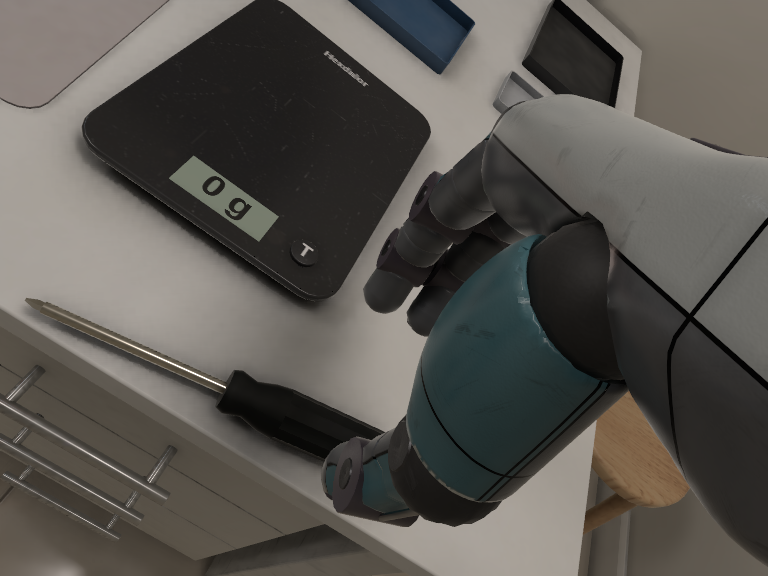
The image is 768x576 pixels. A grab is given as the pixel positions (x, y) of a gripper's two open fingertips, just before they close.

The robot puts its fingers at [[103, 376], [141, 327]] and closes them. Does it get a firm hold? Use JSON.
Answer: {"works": true}

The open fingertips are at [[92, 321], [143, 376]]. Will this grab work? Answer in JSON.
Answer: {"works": false, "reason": "too_narrow"}

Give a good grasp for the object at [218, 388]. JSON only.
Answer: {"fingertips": [[113, 379], [143, 330]]}

